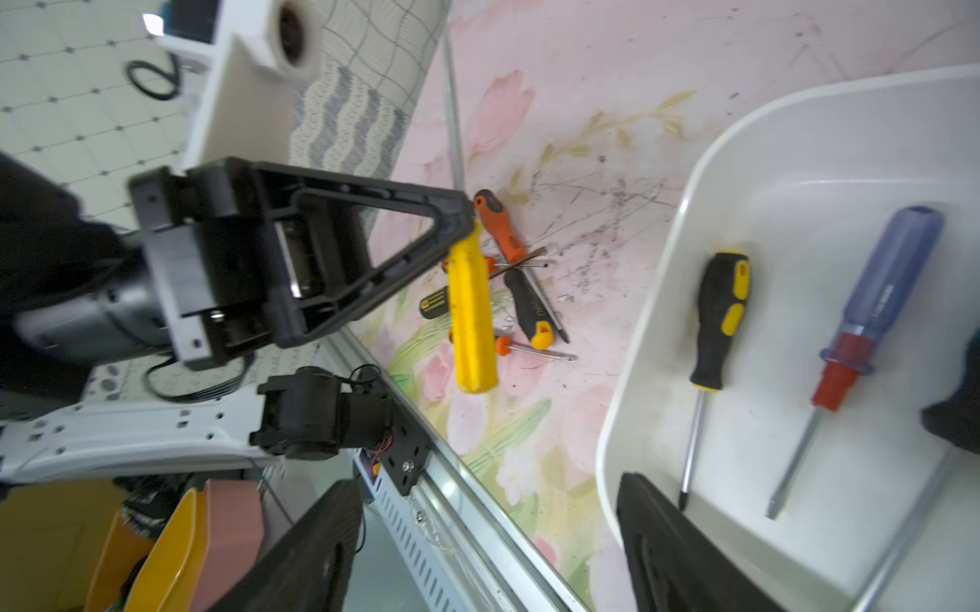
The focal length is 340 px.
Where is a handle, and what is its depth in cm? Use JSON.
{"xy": [536, 324], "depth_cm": 30.8}
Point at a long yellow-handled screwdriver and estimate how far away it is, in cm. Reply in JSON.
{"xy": [723, 294], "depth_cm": 21.3}
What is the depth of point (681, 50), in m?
0.299
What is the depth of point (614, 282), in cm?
29.3
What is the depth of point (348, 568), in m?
0.089
